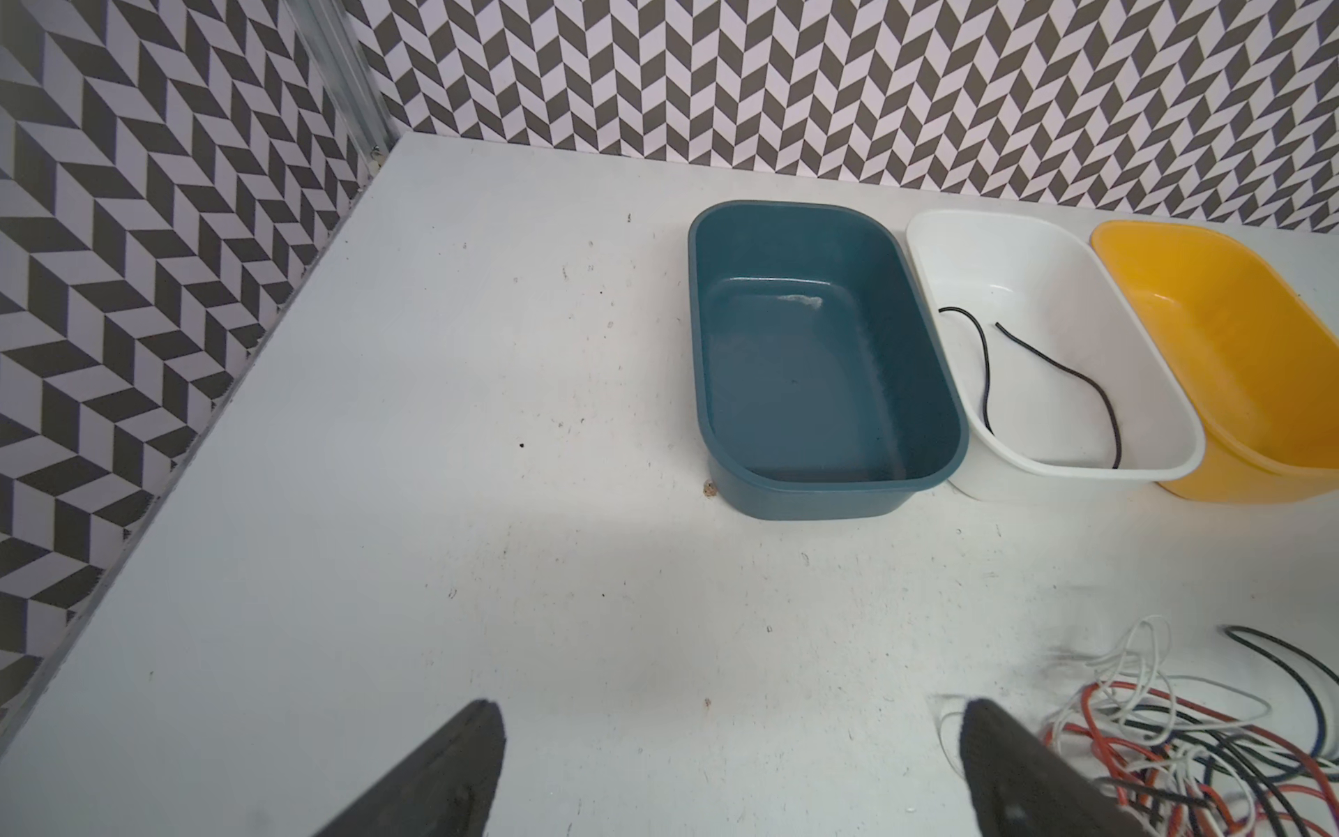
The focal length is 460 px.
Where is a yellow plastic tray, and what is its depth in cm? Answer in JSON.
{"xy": [1248, 347], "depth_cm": 41.2}
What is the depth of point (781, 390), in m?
0.368
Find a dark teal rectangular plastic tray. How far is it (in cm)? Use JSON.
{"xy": [830, 411], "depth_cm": 36.1}
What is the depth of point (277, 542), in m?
0.277
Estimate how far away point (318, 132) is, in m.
0.436
